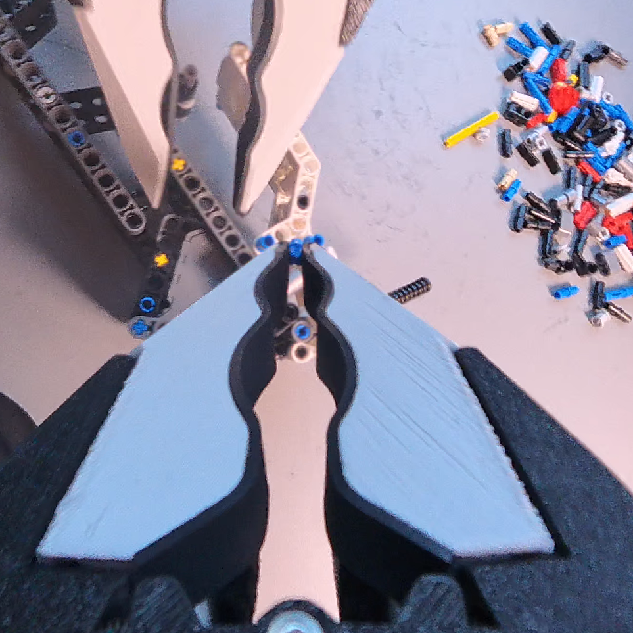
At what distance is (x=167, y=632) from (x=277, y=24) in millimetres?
144

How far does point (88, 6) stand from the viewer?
131mm

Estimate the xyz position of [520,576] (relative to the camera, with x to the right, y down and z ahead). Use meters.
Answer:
(0.024, 0.030, 0.063)

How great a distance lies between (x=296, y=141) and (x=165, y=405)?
0.132 meters

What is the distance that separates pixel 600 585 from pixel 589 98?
0.334 m

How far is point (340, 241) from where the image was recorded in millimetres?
264

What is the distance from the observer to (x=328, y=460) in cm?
7.7

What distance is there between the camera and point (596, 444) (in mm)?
294

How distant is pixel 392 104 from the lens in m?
0.285

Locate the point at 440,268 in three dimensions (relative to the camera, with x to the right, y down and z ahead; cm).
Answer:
(6.5, -2.6, 28.0)

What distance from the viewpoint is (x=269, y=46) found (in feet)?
0.480

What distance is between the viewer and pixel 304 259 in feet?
0.432

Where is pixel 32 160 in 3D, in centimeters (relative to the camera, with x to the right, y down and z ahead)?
(-12.3, -6.8, 22.4)

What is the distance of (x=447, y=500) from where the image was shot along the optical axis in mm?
71

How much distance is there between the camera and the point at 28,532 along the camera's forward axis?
0.066 meters
